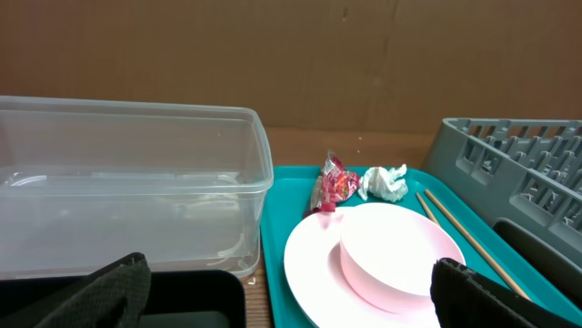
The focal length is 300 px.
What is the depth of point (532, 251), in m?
0.36
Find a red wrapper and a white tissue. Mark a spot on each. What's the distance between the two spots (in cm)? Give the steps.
Red wrapper: pixel (338, 180), depth ≈ 42.7 cm
White tissue: pixel (378, 182), depth ≈ 41.4 cm
Difference in the image plane ≈ 5.4 cm
Depth difference = 42.7 - 41.4 = 1.3 cm
Total distance = √(difference in the image plane² + depth difference²) = √(5.4² + 1.3²) = 5.6 cm
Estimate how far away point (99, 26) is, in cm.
49.0
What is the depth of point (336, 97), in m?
0.62
